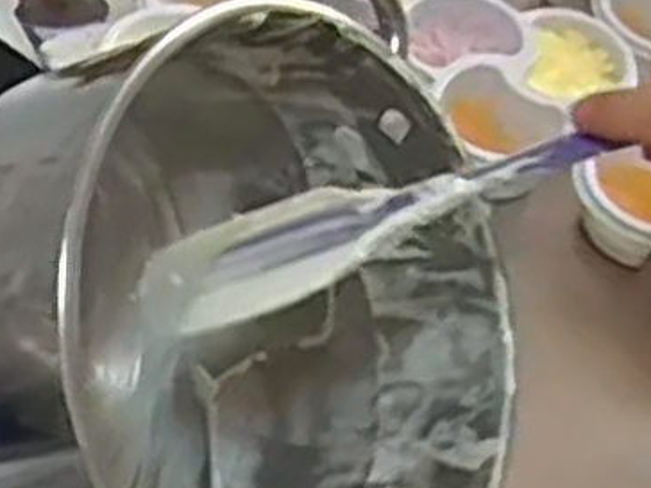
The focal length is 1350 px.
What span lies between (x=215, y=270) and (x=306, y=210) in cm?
3.9

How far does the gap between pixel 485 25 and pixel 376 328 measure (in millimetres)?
257

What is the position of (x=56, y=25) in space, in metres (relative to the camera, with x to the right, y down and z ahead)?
(-0.162, -0.131, 0.804)

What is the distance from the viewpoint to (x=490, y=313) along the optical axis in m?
0.569

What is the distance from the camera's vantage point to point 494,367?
1.894 ft

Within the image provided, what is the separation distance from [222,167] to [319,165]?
0.050 m

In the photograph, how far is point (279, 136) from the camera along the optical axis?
1.952ft

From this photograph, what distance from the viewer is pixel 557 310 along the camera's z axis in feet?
2.413

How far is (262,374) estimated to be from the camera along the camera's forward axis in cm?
64.1

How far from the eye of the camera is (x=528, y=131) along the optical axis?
30.39 inches

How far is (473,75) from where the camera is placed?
0.760 metres

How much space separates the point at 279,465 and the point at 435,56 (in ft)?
0.912

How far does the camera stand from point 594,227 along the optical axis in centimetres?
72.9

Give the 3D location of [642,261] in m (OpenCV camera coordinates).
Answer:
(0.170, 0.009, 0.732)

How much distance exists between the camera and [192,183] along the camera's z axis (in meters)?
0.632

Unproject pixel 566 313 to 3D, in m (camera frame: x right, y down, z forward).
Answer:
(0.129, 0.037, 0.736)

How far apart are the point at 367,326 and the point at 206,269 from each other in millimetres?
157
